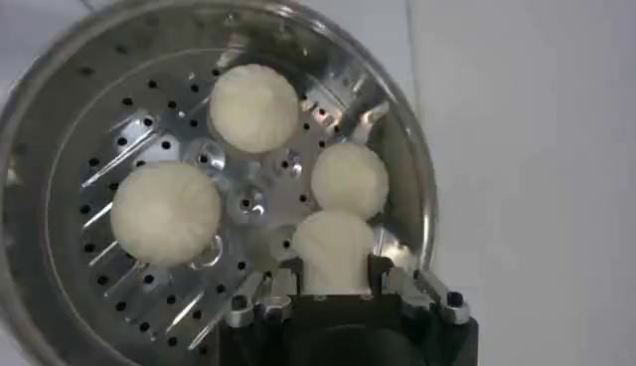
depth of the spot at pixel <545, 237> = 60.8 centimeters
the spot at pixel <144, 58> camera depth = 25.7 centimeters
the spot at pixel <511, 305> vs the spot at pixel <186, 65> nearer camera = the spot at pixel <186, 65>
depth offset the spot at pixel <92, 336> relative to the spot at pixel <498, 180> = -37.0 centimeters
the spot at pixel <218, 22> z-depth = 25.5 centimeters
